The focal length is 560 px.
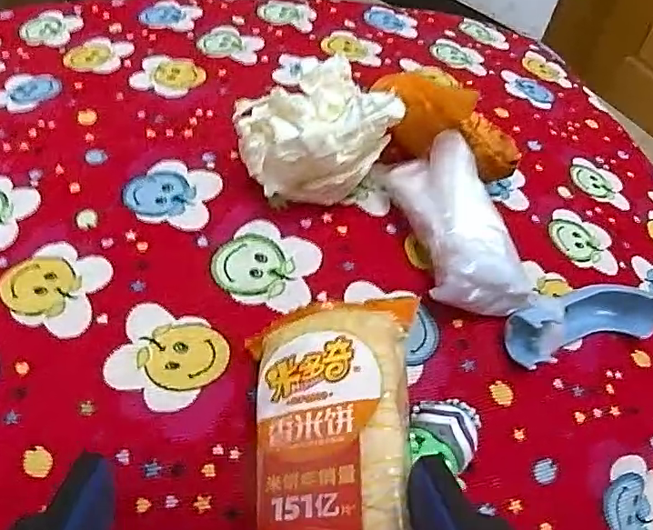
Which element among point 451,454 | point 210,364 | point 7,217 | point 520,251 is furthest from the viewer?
point 520,251

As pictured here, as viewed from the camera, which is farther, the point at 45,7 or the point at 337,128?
the point at 45,7

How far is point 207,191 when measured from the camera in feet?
0.696

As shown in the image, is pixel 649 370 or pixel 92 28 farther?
pixel 92 28

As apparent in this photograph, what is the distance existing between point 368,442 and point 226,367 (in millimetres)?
59

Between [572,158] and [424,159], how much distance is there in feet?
0.397

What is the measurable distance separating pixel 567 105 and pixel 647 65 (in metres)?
1.544

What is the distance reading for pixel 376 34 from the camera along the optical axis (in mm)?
336

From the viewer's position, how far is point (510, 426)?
0.168m

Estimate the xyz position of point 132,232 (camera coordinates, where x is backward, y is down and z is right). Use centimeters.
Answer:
(-19.2, -1.3, -6.9)

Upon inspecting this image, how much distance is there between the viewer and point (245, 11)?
0.324 m

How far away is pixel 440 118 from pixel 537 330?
3.47 inches

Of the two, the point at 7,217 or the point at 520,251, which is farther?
the point at 520,251

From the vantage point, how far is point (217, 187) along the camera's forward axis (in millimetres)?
215

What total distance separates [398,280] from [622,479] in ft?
0.352

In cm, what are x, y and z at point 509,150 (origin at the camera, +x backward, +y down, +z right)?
(-21.8, -4.8, 7.5)

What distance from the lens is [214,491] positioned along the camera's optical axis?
0.453 ft

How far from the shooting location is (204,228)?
0.199 meters

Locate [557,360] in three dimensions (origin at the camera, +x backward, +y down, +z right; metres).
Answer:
(-0.190, 0.033, 0.085)

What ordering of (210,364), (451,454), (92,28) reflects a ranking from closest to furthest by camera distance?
(451,454) < (210,364) < (92,28)

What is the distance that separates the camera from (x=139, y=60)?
0.270 metres

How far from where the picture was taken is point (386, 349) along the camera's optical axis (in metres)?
0.139

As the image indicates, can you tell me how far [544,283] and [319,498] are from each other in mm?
139
